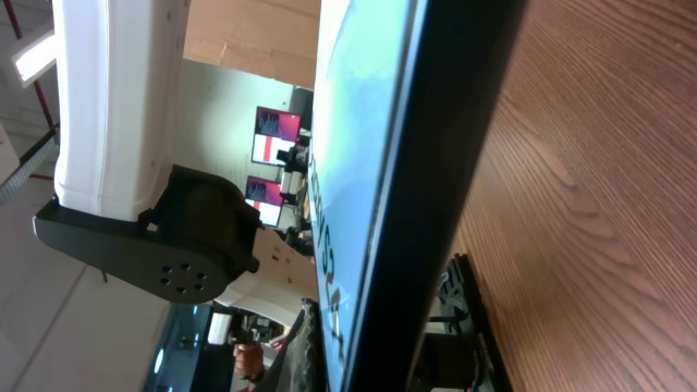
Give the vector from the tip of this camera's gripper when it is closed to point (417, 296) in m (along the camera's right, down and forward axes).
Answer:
(0.008, -0.023, -0.055)

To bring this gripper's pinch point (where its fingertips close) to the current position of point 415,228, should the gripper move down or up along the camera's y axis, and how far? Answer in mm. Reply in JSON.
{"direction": "up", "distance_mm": 31}

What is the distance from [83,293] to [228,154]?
6.811 ft

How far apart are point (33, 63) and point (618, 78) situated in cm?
268.3

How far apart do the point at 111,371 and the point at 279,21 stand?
418.3cm

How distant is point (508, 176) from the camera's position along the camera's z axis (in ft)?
1.564

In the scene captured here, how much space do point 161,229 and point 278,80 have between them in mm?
563

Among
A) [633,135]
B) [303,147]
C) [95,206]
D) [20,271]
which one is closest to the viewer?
[95,206]

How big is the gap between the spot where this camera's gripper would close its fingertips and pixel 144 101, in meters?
0.168

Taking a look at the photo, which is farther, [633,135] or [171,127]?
[633,135]

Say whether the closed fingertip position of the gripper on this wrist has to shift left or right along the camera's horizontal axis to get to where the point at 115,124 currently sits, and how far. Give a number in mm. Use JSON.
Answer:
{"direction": "left", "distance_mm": 128}

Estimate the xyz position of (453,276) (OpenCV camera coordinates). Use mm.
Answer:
(160, 121, 523)

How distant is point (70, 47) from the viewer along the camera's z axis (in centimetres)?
17.3

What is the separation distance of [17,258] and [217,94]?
2524 mm

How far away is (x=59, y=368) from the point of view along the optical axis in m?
3.366

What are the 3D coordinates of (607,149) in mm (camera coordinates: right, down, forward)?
(253, -43, 339)

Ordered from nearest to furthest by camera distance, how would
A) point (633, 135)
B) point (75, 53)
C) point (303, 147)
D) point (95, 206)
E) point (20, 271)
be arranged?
point (75, 53) < point (95, 206) < point (633, 135) < point (303, 147) < point (20, 271)

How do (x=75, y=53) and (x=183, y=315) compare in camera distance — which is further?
(x=183, y=315)

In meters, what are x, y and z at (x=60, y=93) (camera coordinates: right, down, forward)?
(-0.153, -0.054, 0.188)

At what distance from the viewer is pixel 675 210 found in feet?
0.894

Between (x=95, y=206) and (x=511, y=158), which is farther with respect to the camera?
(x=511, y=158)

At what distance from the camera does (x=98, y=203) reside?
221 millimetres

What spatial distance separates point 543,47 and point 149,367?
4.412 m

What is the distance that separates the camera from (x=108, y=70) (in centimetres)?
18.0

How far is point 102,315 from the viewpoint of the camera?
143.12 inches

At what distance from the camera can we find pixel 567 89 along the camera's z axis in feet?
1.308

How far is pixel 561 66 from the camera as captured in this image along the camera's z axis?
41.4 centimetres
